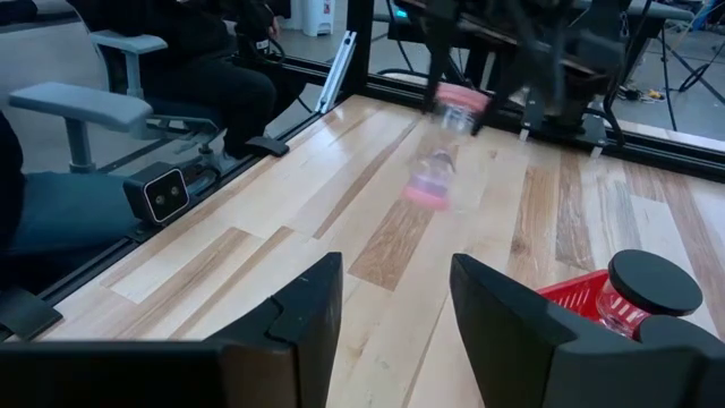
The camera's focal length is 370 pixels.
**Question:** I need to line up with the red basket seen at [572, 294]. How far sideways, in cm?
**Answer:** right: 14.5 cm

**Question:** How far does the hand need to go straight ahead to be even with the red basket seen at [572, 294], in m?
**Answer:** 0.135 m

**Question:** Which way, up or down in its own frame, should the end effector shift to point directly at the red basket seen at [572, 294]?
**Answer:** down

